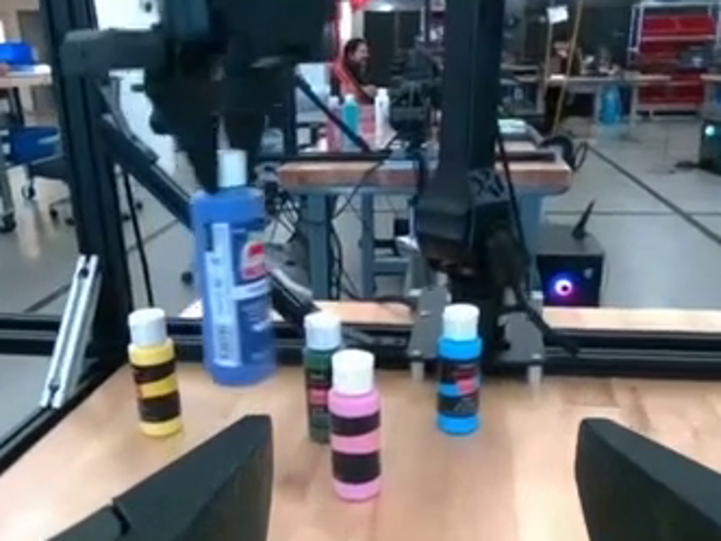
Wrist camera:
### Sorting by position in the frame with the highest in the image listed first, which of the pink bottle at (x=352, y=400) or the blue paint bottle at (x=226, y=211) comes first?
the blue paint bottle

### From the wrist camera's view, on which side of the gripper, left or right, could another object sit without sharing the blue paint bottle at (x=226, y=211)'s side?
right

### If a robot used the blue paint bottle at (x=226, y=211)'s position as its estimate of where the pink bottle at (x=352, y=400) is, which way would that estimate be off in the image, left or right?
left

